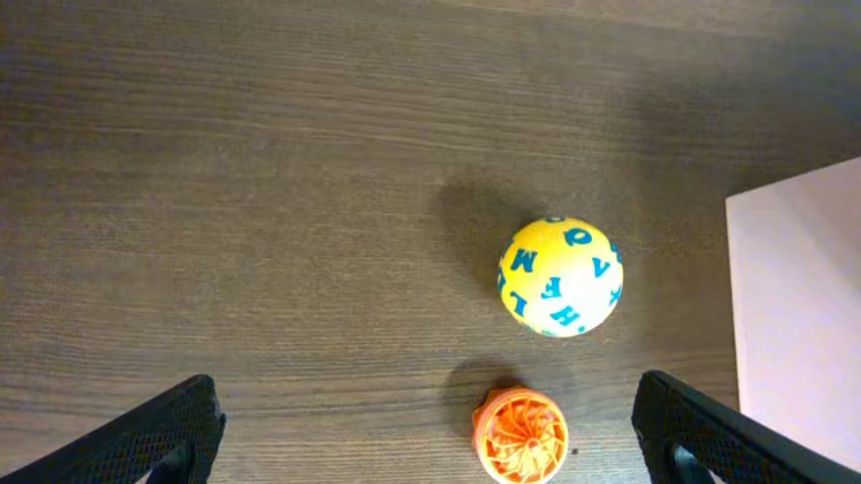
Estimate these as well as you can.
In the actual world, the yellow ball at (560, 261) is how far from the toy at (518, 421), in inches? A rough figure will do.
approx 4 inches

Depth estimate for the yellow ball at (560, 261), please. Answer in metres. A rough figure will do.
0.22 metres from the camera.

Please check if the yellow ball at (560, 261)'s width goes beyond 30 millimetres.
yep

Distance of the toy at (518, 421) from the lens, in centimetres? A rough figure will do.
Depth: 24 centimetres.

